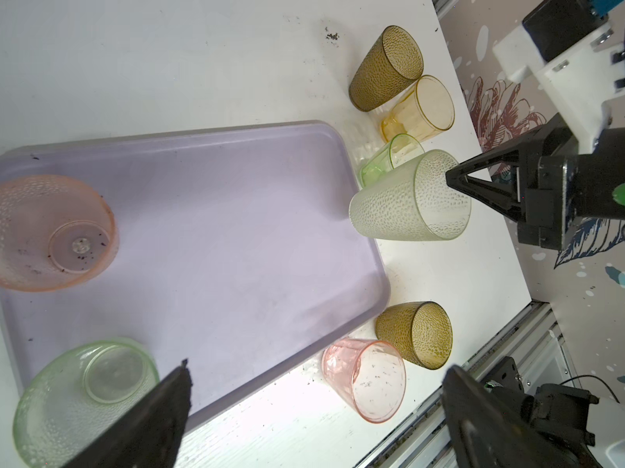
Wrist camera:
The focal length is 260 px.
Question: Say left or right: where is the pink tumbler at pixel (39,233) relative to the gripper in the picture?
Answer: left

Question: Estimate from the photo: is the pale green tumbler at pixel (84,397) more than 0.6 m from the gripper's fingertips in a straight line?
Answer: No

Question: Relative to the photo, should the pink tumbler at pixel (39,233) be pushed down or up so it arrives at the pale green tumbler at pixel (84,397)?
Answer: down

